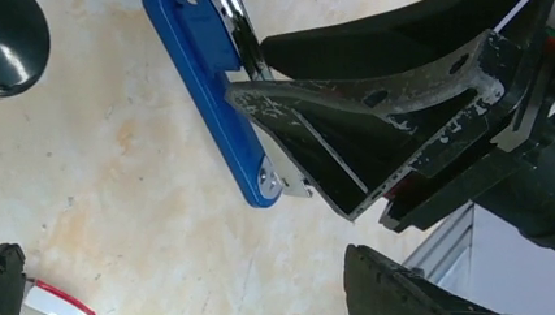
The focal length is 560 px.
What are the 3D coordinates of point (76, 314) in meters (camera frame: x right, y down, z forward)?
(-0.081, 0.063, 0.214)

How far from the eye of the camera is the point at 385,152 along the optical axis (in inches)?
9.07

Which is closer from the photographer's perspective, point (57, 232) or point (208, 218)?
point (57, 232)

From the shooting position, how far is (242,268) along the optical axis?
33.2cm

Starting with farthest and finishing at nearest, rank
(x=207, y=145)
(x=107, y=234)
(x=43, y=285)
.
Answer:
(x=207, y=145) → (x=107, y=234) → (x=43, y=285)

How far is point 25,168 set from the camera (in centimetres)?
19.7

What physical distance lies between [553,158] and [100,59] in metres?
0.17

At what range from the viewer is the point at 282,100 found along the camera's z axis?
0.24 metres

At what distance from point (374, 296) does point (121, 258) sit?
148 mm

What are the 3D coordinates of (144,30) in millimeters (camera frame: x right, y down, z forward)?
(-59, -56, 244)

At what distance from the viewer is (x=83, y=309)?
0.709 ft

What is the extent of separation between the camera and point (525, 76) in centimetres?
18.1

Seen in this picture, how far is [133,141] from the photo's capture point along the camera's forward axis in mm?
244

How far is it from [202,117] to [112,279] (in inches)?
3.65

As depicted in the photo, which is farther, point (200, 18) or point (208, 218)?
point (208, 218)

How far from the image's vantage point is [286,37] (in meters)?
0.26

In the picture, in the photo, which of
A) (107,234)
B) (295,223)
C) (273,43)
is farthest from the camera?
(295,223)

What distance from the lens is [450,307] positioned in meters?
0.10

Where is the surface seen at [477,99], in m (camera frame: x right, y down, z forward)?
(0.059, -0.017, 0.182)

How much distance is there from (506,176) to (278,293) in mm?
207

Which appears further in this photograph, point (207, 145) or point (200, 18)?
point (207, 145)

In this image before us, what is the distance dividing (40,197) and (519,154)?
6.51 inches

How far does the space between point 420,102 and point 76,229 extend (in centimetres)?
13.9
